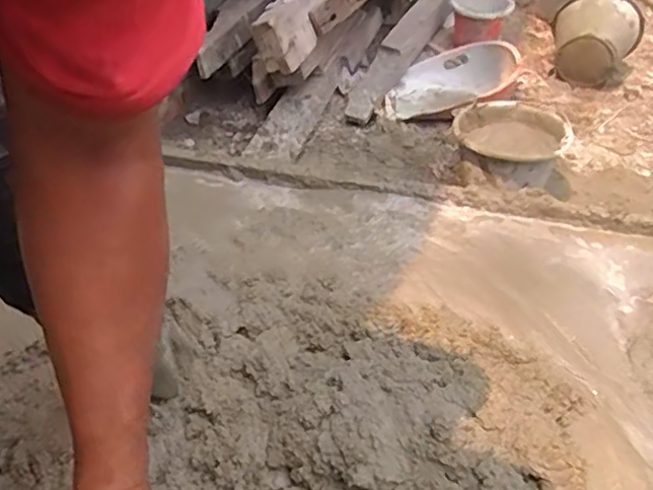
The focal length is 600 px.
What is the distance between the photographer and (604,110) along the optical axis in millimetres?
1986

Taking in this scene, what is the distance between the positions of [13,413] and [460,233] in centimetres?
91.7

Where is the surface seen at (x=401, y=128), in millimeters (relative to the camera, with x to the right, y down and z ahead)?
(227, -343, 1846)

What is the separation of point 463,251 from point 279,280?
1.334ft

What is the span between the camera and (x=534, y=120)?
1549 millimetres

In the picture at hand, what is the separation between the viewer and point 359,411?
2.743 feet

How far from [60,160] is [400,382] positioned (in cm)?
62.1

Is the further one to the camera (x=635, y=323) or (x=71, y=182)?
(x=635, y=323)

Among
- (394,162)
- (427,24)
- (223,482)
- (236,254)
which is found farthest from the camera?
(427,24)

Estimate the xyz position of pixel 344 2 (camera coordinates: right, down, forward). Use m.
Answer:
(0.058, -0.708, 1.878)

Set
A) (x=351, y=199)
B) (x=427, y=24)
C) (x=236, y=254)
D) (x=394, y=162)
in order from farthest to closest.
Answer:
(x=427, y=24) > (x=394, y=162) > (x=351, y=199) > (x=236, y=254)

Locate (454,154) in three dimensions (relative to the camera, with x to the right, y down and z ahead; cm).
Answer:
(36.5, -25.0, 172.1)

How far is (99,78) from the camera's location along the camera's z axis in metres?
0.326

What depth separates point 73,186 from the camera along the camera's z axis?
14.96 inches

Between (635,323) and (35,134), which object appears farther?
(635,323)

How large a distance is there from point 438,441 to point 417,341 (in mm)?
218

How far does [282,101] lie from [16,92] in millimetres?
1493

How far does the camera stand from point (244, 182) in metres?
1.498

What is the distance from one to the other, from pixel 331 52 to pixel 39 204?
5.847 ft

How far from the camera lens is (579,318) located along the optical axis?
114.3 centimetres

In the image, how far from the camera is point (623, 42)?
2.060m

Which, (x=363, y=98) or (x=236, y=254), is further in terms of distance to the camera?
(x=363, y=98)

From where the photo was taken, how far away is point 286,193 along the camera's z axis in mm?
1463
